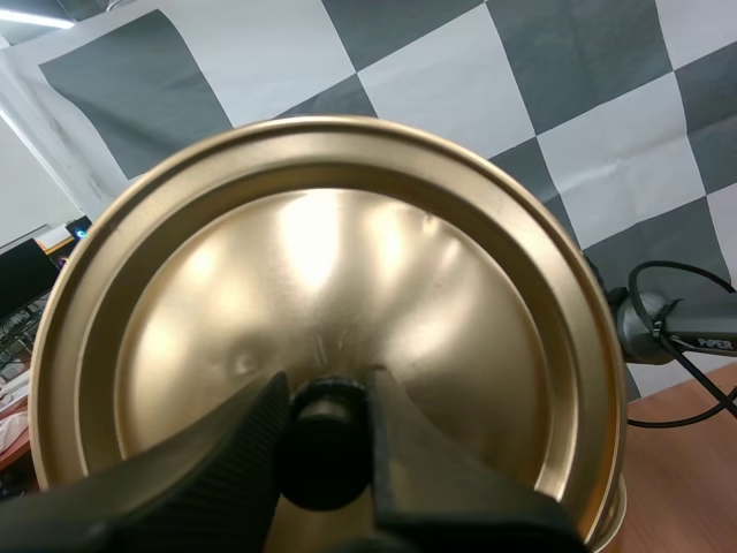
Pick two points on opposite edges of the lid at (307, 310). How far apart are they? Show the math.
Actual span: about 18.0 cm
Edge pixels: (55, 287), (615, 340)
Apparent span = sqrt((615 - 55)^2 + (340 - 287)^2) = 563 px
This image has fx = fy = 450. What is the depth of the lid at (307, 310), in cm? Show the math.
Depth = focal length * actual span / apparent span = 450 * 18.0 / 563 = 14.4 cm
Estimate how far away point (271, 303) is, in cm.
14.9
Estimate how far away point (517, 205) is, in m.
0.148
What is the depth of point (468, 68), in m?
0.509
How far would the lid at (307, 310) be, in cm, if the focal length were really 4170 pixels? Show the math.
Depth = focal length * actual span / apparent span = 4170 * 18.0 / 563 = 133.3 cm
